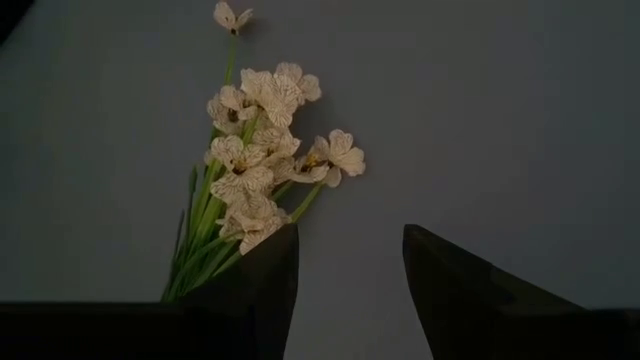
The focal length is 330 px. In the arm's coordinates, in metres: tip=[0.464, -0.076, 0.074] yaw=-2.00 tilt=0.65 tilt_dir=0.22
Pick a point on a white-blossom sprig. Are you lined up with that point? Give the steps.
White-blossom sprig: pixel (247, 176)
Spot straight below the gripper: (402, 233)
Gap right in the picture ≈ -0.070 m
Gap up in the picture ≈ 0.030 m
Picture right, in the arm's axes = (cos(yaw), sin(yaw)) = (cos(-2.00), sin(-2.00)) = (-0.416, -0.909)
Picture up, in the arm's axes = (-sin(yaw), cos(yaw)) = (0.909, -0.416)
Move = gap right × picture right + gap up × picture up = -0.070 × (-0.416, -0.909) + 0.030 × (0.909, -0.416) = (0.056, 0.051) m
Goal = tip + move = (0.464, -0.076) + (0.056, 0.051) = (0.520, -0.025) m
Length of the move = √(0.056² + 0.051²) = 0.076 m
Lined up (within 0.02 m)? 0.076 ≥ 0.02, so no
